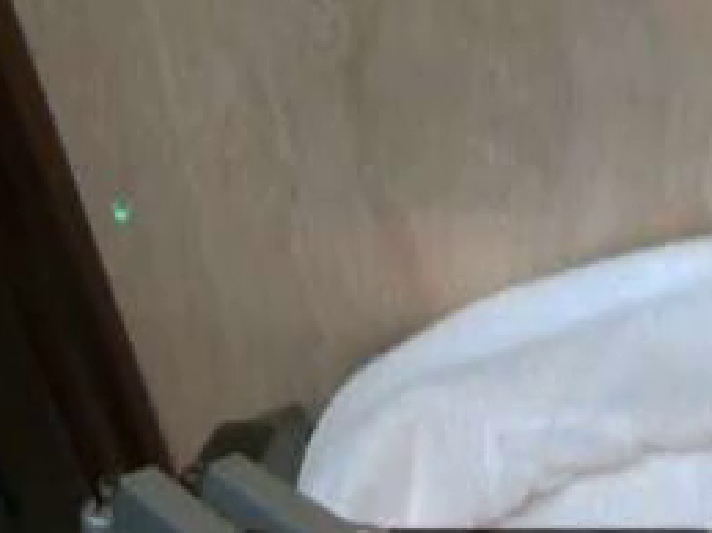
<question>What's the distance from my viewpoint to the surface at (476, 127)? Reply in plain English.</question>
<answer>The camera is separated from the surface at (476, 127) by 41.0 centimeters.</answer>
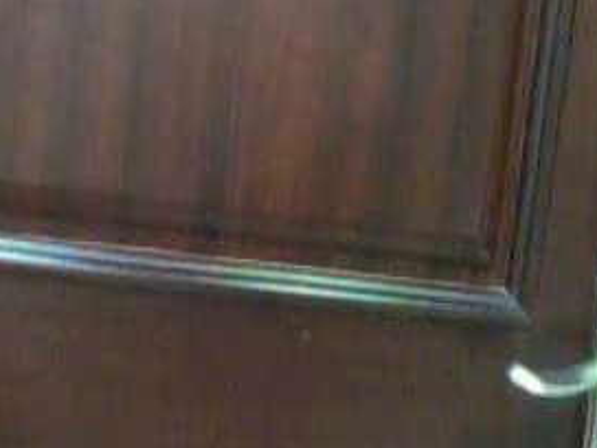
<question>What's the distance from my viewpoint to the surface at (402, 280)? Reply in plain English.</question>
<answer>The camera is separated from the surface at (402, 280) by 52.0 centimeters.</answer>
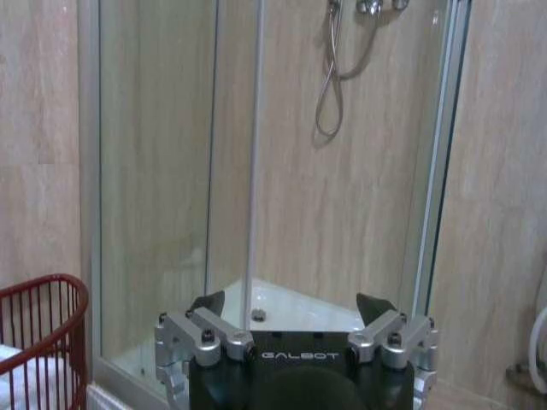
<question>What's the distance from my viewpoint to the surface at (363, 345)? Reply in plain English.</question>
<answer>The camera is separated from the surface at (363, 345) by 13.6 centimeters.</answer>
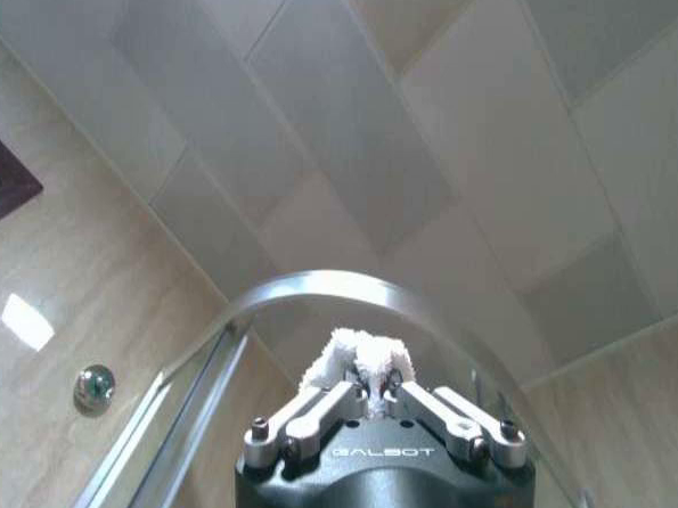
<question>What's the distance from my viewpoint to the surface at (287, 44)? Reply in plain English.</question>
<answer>The camera is separated from the surface at (287, 44) by 99.9 centimeters.</answer>
